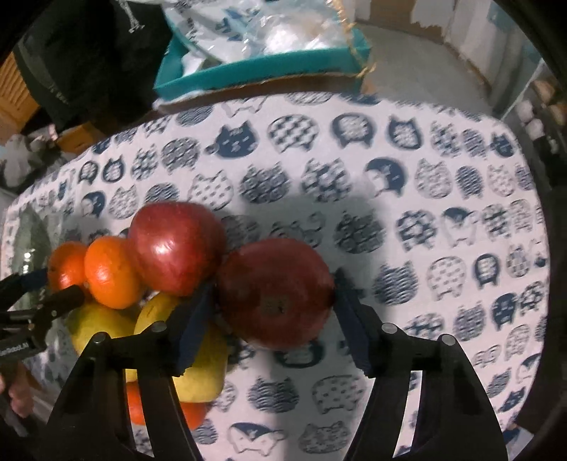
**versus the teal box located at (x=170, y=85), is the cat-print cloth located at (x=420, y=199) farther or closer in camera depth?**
Closer

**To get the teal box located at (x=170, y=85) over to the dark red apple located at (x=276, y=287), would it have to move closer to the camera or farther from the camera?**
Closer

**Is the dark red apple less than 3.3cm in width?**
No

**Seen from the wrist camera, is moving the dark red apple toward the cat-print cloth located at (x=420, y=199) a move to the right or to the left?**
Right

